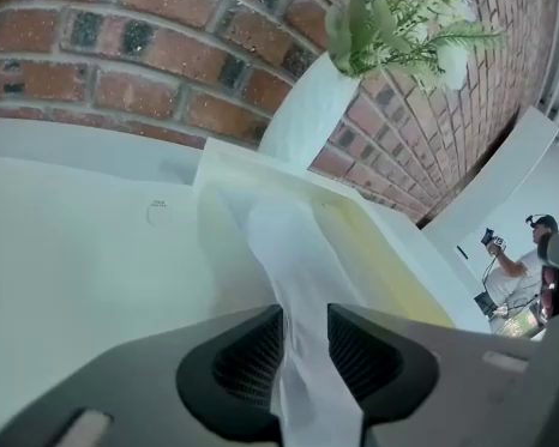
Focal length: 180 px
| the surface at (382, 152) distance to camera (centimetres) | 40.0 |
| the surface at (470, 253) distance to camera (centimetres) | 78.0 |
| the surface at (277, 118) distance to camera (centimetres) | 19.8 |
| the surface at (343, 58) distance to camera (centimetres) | 13.5 |
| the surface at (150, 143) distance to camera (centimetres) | 20.1 |
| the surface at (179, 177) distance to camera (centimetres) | 18.6 |
